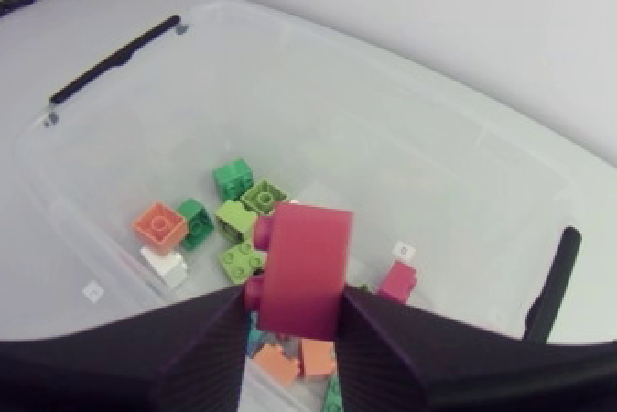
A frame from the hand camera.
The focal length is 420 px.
**Measure the width of the red brick from the image. Report lengths in mm. Tell me briefly.**
Side to side, the width of the red brick is about 19 millimetres.

**What length does the red brick have? Report lengths in mm. Tell me briefly.**
Along its longest axis, the red brick measures 31 millimetres.

**Let me know the depth of the red brick. Report lengths in mm. Tell me briefly.**
The red brick appears at a camera distance of 95 millimetres.

